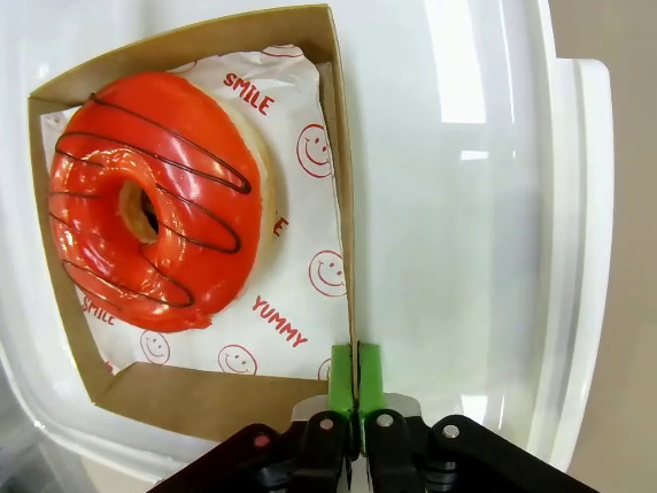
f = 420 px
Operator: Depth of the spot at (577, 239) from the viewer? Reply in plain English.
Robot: 11.1 centimetres from the camera.
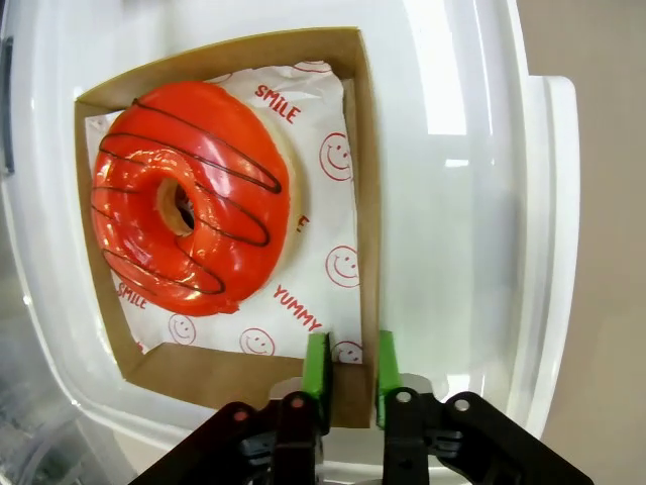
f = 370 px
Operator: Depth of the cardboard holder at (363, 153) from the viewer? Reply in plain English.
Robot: 12.6 centimetres from the camera.
